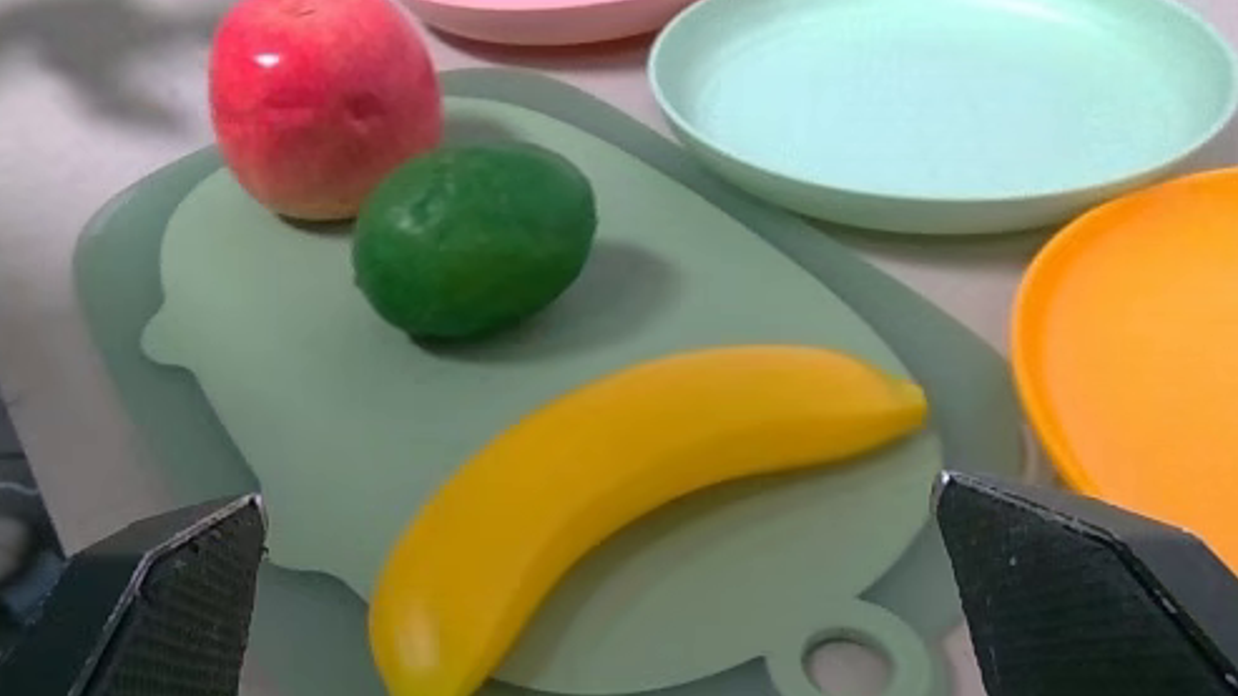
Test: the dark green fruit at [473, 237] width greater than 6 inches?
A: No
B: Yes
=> A
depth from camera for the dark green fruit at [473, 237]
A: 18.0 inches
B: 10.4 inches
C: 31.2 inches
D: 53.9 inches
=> B
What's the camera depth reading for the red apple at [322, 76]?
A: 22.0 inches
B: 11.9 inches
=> B
